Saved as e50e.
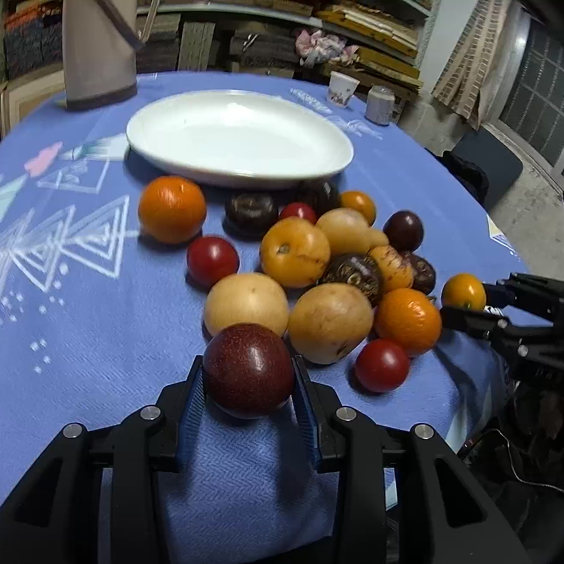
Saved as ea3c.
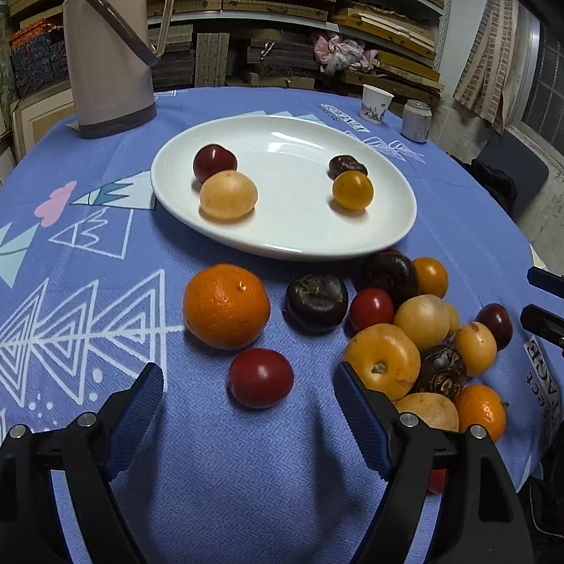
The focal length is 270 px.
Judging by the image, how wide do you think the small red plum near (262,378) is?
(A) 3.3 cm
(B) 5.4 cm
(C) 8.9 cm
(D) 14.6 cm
A

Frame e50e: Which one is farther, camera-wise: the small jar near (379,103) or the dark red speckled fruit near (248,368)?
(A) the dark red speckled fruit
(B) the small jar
B

